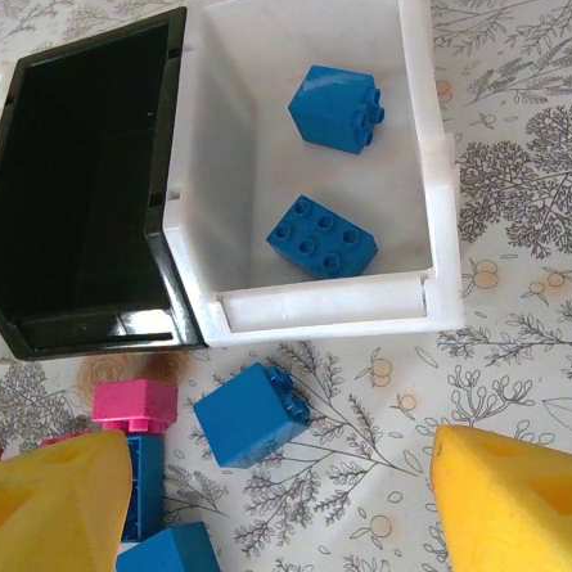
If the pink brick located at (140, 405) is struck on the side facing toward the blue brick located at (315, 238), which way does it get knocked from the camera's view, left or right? left
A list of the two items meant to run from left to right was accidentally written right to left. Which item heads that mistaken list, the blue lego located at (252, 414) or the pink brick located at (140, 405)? the blue lego
